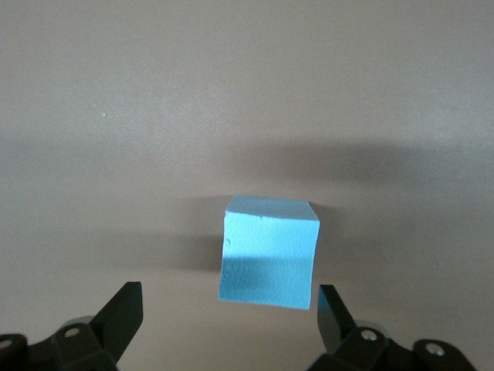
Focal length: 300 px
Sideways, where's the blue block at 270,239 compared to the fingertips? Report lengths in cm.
It comes to 2.3 centimeters to the right.
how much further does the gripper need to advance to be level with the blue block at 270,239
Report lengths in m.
Looks like 0.017 meters.
